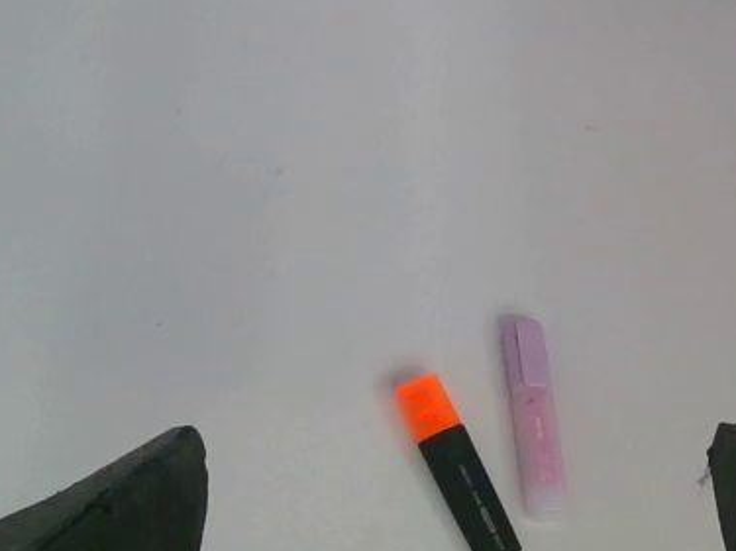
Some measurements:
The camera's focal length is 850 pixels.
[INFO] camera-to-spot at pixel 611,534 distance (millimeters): 438
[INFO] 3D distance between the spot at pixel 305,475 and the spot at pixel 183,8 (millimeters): 327
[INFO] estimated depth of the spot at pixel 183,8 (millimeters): 584
